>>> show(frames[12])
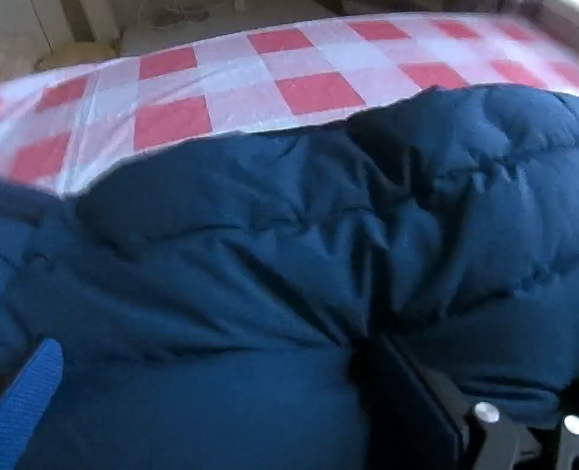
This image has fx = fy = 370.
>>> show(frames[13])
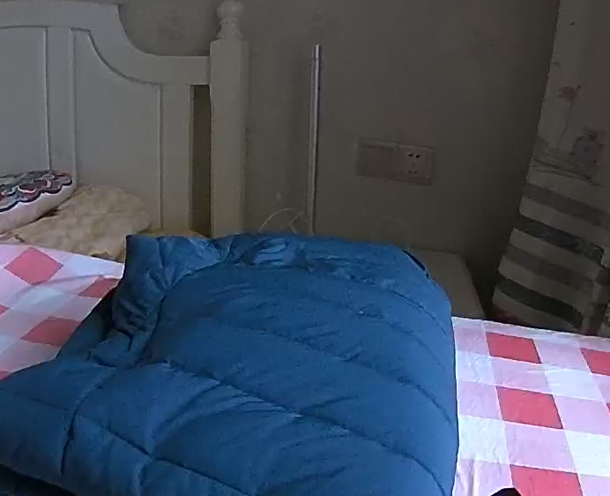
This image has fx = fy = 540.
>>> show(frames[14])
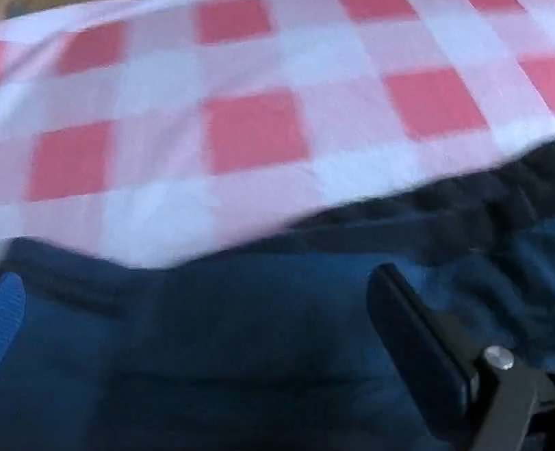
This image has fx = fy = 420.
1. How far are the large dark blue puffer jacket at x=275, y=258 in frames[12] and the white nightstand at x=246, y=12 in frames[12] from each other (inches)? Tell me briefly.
About 35.7 in, straight-line.
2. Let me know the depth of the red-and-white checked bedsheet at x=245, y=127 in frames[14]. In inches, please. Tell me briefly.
Roughly 9.5 in.
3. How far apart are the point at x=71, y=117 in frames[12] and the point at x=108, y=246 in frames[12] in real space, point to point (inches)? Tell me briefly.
Roughly 8.7 in in a straight line.
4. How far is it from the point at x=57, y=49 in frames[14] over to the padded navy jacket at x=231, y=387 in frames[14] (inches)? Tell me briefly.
About 11.8 in.
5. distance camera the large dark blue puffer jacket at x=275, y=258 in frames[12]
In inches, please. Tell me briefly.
Close to 4.5 in.
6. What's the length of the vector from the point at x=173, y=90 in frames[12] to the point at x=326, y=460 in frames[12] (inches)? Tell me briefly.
Straight line: 11.6 in.
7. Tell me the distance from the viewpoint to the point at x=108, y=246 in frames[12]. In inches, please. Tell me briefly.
Approximately 5.0 in.
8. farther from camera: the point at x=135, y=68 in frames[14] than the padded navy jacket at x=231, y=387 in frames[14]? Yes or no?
yes
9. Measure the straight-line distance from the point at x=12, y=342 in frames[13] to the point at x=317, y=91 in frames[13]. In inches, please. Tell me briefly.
Around 35.6 in, point to point.
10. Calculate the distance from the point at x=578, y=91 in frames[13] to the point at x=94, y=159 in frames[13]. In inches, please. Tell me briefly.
Roughly 44.8 in in a straight line.
